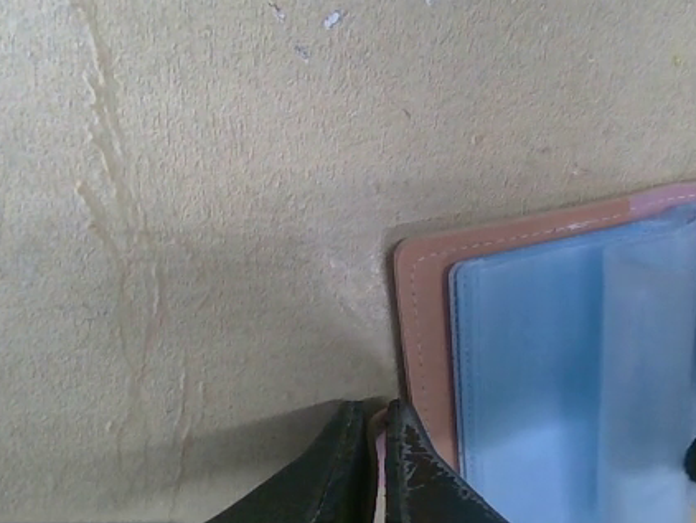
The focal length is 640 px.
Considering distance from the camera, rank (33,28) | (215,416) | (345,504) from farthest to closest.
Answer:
(215,416) > (33,28) > (345,504)

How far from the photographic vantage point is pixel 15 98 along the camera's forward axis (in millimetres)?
113

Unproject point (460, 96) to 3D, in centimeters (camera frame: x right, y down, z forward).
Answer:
(2.3, -3.4, 13.3)

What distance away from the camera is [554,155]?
143 millimetres

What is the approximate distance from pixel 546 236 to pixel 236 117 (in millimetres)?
74

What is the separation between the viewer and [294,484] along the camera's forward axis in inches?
3.59

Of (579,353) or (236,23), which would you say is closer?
(236,23)

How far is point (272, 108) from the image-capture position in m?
0.12

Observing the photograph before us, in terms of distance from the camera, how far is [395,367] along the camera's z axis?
0.15m

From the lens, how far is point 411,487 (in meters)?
0.09

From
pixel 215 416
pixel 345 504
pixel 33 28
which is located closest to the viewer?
pixel 345 504

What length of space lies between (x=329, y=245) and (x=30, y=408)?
6.7cm

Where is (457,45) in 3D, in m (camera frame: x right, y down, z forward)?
(0.022, -0.043, 0.130)

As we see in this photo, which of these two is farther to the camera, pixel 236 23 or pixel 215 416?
pixel 215 416

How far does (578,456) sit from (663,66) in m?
0.10

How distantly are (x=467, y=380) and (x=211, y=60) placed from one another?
88 millimetres

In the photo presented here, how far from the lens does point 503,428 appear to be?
15.7cm

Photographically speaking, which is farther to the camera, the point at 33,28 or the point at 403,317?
the point at 403,317

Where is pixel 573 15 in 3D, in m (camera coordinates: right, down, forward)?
(0.047, -0.052, 0.134)

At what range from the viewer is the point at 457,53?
130mm

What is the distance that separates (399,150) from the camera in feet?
0.44

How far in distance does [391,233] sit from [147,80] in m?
0.06

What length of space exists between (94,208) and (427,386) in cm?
8.0
